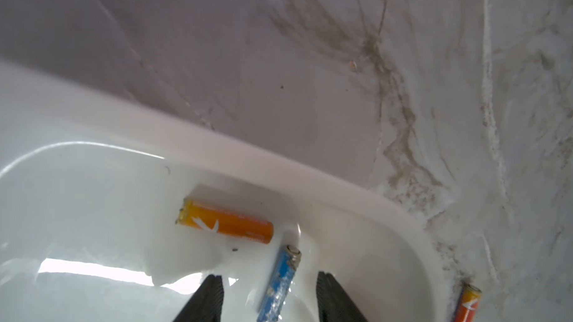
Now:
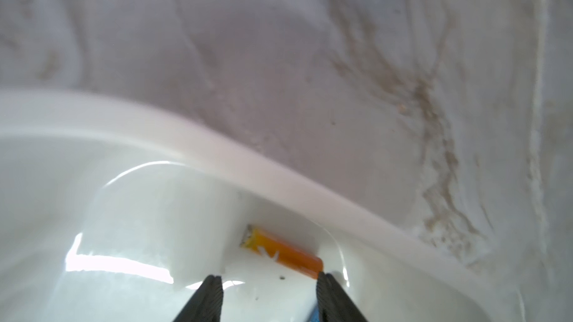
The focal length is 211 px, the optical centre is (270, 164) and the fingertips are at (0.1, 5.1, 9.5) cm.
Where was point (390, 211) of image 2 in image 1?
[352, 172]
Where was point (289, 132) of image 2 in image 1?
[234, 101]
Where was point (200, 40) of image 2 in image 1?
[115, 4]
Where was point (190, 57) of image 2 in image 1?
[107, 23]
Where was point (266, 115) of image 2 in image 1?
[206, 84]
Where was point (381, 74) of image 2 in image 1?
[326, 30]
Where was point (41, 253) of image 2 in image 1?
out of view
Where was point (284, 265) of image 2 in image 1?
[227, 234]
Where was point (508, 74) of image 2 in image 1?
[456, 23]
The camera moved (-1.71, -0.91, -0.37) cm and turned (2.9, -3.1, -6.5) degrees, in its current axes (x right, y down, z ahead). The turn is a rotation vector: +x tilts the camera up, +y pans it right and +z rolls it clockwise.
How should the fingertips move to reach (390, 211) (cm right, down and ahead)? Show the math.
In image 1: (352, 172)
Lens distortion: small
With the camera's turn undone = (352, 172) rotated by (-2.9, 3.1, 6.5) degrees = (364, 193)
Disparity in x = 364 − 390 = -26 px
Pixels from centre = 364 − 270 = 94 px
Depth = (focal length × move right − pixels from centre × move ahead) / disparity = (211 × (-1.71) − 94 × (-0.37)) / (-26) = (-360.81 − (-34.78)) / (-26) = -326.03 / (-26) = 12.5 cm
Right of the camera ≈ 7.1 cm
Down from the camera ≈ 2.6 cm
Offset = (right, down, depth) − fingertips = (7.1, 2.6, 12.5) − (0.1, 5.1, 9.5) = (7.0, -2.5, 3.0) cm
Is that point where the fingertips would close? no
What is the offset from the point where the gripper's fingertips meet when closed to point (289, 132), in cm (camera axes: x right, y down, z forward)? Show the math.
In image 1: (234, 101)
Lens distortion: small
With the camera's turn undone = (234, 101) rotated by (-2.9, 3.1, 6.5) degrees = (253, 110)
Disparity in x = 253 − 289 = -36 px
Pixels from centre = 253 − 270 = -17 px
Depth = (focal length × move right − pixels from centre × move ahead) / disparity = (211 × (-1.71) − (-17) × (-0.37)) / (-36) = (-360.81 − 6.29) / (-36) = -367.1 / (-36) = 10.2 cm
Right of the camera = (x − centre x) × depth / focal length = (289 − 270) × 10.2 / 211 = 0.9 cm
Down from the camera = (y − centre y) × depth / focal length = (132 − 164) × 10.2 / 211 = -1.5 cm
Offset = (right, down, depth) − fingertips = (0.9, -1.5, 10.2) − (0.1, 5.1, 9.5) = (0.8, -6.6, 0.7) cm
Is that point where the fingertips would close? no
